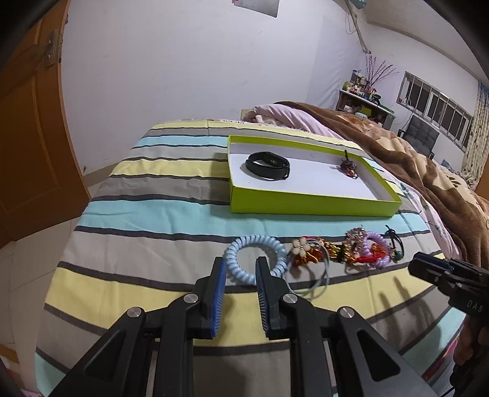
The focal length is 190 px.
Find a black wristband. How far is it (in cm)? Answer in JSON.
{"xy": [277, 167], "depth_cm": 25.7}
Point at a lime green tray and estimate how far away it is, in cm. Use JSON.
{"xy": [316, 188], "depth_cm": 26.6}
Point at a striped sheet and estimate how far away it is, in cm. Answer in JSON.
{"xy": [152, 232], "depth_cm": 17.5}
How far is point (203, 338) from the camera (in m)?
0.065
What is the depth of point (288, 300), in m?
0.075
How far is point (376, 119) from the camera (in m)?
1.745
